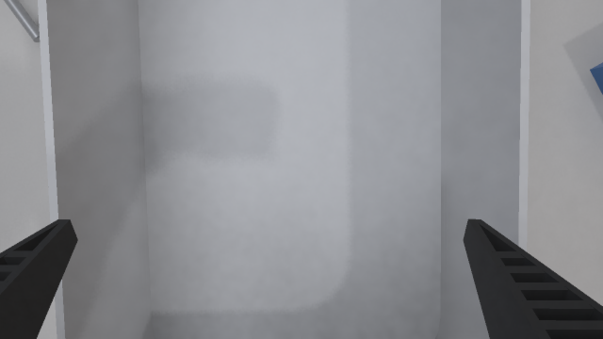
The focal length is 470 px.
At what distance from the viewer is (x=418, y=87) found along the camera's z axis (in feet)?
0.611

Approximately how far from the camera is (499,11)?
130 millimetres

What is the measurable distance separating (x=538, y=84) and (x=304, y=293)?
126 millimetres

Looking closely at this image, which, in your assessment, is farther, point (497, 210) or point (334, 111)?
point (334, 111)

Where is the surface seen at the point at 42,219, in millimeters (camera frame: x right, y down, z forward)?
(-105, 21, 193)

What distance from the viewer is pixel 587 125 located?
19.0 cm

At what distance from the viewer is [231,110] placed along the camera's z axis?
0.187 m

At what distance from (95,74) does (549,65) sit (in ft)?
0.551

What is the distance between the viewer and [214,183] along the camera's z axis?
189 millimetres

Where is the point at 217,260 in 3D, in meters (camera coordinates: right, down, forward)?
(-0.034, 0.037, 0.191)

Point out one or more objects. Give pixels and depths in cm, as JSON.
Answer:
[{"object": "bin", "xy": [282, 163], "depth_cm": 18.9}]

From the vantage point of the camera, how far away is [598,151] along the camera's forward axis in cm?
19.1

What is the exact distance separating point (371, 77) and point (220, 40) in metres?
0.061

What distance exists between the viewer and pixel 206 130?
188 millimetres

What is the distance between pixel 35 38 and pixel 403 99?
5.72 inches

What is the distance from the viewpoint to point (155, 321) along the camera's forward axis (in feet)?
0.634

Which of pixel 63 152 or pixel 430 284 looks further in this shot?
pixel 430 284
